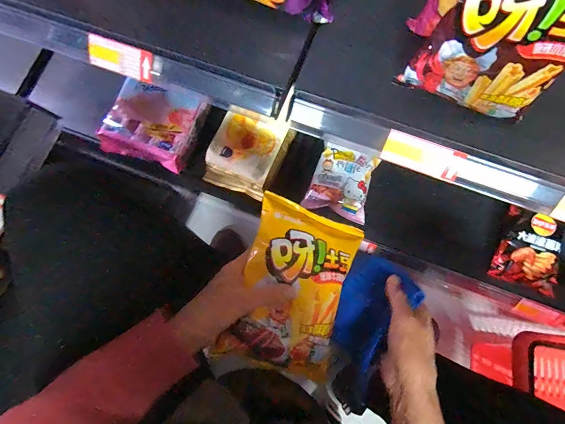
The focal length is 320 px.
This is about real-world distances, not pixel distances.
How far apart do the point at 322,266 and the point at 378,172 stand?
48.9 cm

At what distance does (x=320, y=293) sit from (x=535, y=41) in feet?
1.026

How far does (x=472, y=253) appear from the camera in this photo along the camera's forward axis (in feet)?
2.183

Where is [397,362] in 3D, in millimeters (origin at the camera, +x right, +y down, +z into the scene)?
(120, 157, 327)

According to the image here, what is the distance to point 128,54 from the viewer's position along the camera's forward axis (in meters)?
0.416

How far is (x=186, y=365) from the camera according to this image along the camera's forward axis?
34.0 cm

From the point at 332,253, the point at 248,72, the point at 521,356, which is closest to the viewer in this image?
the point at 332,253

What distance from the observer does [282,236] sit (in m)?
0.388

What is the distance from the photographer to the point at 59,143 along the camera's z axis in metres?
0.671

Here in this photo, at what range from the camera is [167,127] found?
65.1 cm

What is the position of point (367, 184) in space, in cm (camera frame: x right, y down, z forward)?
(16.9, -5.5, 62.6)

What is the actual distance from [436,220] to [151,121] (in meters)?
0.660

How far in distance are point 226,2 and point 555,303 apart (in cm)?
82.8

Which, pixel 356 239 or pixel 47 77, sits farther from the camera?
pixel 47 77

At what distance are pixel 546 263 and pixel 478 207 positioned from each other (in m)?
0.158

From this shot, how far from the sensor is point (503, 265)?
58.6 cm

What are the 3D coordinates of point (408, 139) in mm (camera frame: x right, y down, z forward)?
(149, -85, 368)

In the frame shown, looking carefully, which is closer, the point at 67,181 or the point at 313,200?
the point at 313,200

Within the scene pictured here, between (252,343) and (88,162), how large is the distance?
61.0cm

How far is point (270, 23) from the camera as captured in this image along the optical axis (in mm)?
548

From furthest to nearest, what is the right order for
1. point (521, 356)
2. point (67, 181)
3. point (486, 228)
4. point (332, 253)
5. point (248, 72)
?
point (67, 181) > point (486, 228) > point (248, 72) > point (521, 356) > point (332, 253)

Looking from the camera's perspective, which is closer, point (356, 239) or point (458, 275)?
point (356, 239)

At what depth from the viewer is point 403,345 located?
32.5cm
